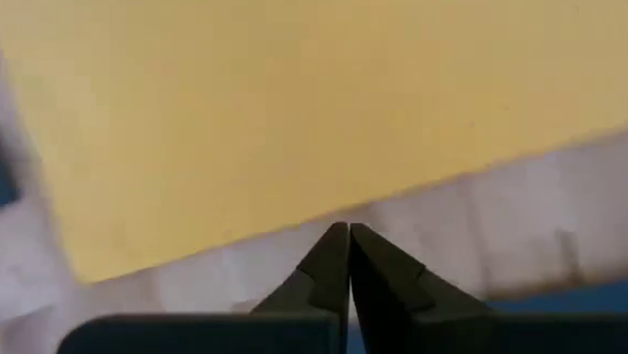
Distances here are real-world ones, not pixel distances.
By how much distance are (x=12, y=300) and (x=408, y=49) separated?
247 mm

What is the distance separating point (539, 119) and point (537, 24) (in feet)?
0.150

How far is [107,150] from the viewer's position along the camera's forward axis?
0.601 ft

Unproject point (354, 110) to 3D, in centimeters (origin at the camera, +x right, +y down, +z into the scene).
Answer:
(2.0, -3.3, 17.7)

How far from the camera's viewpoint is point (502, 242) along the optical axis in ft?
0.584

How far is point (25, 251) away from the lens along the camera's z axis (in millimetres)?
188

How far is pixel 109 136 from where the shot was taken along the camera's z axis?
0.599 ft

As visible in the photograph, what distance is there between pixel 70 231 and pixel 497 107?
230 millimetres

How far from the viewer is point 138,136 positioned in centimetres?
18.2

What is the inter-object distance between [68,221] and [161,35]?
0.109 metres

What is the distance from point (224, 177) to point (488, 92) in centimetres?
13.9

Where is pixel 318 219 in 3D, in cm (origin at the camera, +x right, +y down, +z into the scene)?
(0.2, 2.2, 18.1)

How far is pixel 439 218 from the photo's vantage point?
17.9 cm

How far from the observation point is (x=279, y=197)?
18.1cm

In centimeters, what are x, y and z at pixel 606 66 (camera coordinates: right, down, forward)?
(14.3, -5.4, 17.1)

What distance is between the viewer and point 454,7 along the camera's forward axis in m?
0.173

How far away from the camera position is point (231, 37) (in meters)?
0.178

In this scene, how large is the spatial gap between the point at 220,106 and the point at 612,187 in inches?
7.93
